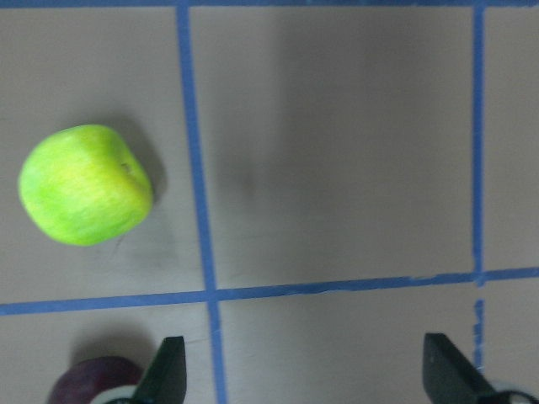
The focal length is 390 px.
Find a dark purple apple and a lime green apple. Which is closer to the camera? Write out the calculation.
Dark purple apple: at (93, 376), depth ≈ 28.8 cm
Lime green apple: at (85, 188), depth ≈ 23.7 cm
Compare the depths: 23.7 < 28.8
Answer: lime green apple
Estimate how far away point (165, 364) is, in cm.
12.4
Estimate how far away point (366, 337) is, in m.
0.351
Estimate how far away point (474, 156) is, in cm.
33.6
